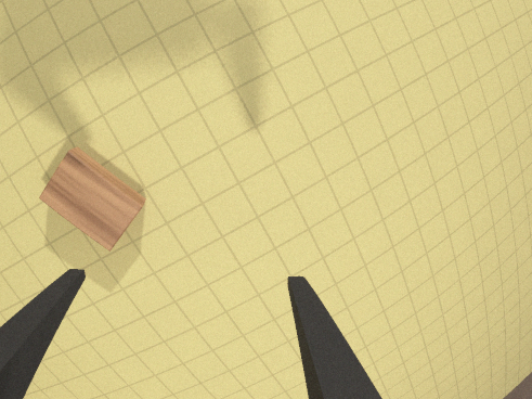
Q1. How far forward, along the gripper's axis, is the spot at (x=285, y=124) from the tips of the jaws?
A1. 11.6 cm

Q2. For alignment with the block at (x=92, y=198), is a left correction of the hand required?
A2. yes

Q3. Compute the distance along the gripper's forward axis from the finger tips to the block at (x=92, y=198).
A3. 7.4 cm

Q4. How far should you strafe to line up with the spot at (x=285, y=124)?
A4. 5.7 cm to the right

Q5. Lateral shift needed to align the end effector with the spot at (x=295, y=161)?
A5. 6.4 cm to the right

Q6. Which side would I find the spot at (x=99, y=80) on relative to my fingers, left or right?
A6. left

